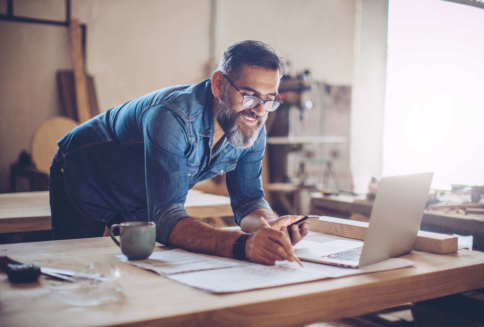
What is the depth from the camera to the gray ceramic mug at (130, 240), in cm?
108.7
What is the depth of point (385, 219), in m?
1.157
